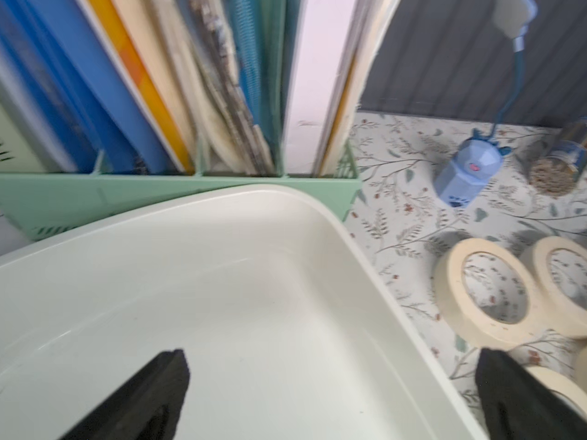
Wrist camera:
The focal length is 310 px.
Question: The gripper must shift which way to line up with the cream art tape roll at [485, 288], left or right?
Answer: right

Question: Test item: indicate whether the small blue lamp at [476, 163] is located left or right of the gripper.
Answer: right

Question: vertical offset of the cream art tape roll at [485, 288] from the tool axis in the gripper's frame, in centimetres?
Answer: down: 19.0

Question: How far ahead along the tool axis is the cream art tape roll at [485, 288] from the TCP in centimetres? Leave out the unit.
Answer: 23.4

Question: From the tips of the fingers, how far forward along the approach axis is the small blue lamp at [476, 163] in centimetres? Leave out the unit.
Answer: 31.6

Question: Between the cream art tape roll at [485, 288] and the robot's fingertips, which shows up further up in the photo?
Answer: the cream art tape roll at [485, 288]

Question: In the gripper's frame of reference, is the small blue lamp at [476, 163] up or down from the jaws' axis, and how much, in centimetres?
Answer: down: 6.6

